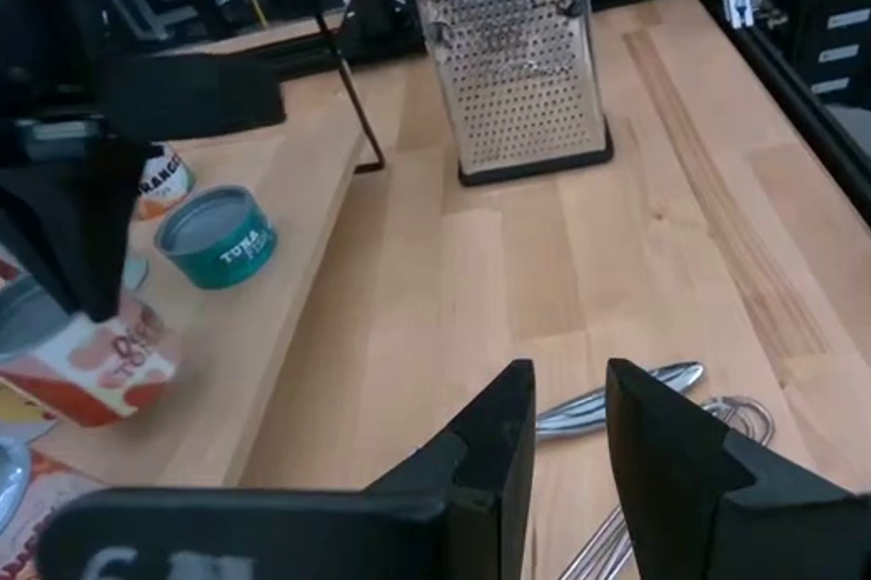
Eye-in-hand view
Input: Give me the depth of the metal grater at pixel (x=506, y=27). In meters, please. A rough figure will do. Just the number.
Output: 0.36
Input: Move the jaws to point at the metal grater: how far each way (meters)? A rough figure will do. Just the number. Use signs: + is right and down.
Output: [-0.02, -0.10]
Input: How far ahead, along the approach direction, is the teal tuna can at pixel (x=217, y=239) from the gripper fingers (meters)? A rough figure will do. Just the number.
Output: 0.22
Input: gap between jaw tips and the tomato can at pixel (x=90, y=369) (meters)? A rough figure will do. Just the number.
Output: 0.25
